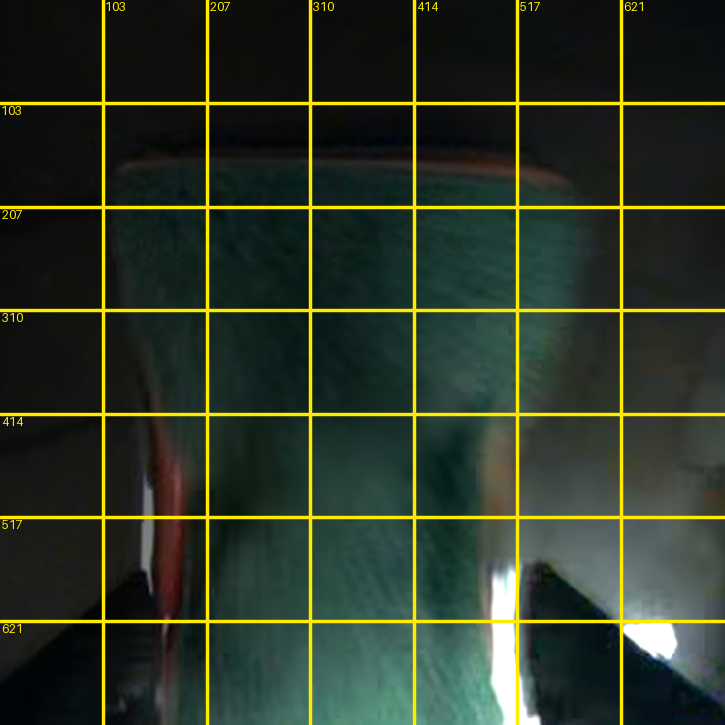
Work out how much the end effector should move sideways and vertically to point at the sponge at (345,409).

right: 0.001 metres / up: 0.022 metres

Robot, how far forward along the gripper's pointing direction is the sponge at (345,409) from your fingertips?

0.018 metres

